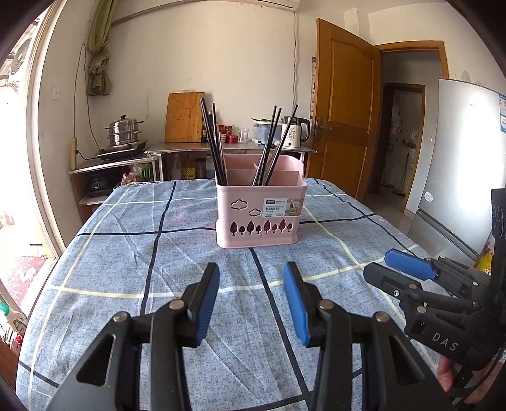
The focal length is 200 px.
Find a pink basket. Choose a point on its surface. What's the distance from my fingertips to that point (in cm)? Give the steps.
Where the fingertips would meet: pixel (249, 268), depth ≈ 13.1 cm
Pink basket: pixel (257, 216), depth ≈ 31.1 cm
Ahead = object depth - fingertip depth = 31.1 - 13.1 = 18.0 cm
Right of the fingertips ≈ 1.1 cm
Down from the fingertips ≈ -3.7 cm
Straight-line distance = sqrt(ahead^2 + right^2 + down^2) = sqrt(18.0^2 + 1.1^2 + (-3.7)^2) = 18.4 cm
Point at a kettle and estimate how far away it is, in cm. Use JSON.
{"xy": [294, 139], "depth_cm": 127.6}
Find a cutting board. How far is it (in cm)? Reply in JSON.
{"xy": [183, 120], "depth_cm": 137.4}
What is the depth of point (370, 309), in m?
0.208
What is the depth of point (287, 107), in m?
1.576
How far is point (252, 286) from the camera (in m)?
0.251
